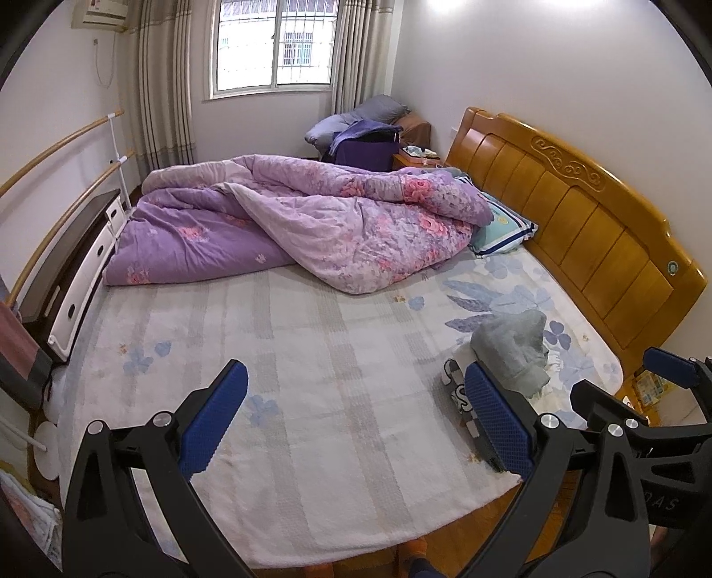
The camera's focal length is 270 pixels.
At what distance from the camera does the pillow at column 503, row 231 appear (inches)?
The pillow at column 503, row 231 sits about 46.4 in away.
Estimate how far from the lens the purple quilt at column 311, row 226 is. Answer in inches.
Close to 36.0 in.
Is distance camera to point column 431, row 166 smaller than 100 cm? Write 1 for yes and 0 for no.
0
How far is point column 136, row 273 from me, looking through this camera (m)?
It's 0.780 m away.
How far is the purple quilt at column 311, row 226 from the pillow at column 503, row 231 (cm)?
Somewhere around 91.6 cm.
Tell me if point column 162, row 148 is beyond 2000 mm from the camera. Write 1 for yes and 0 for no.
1
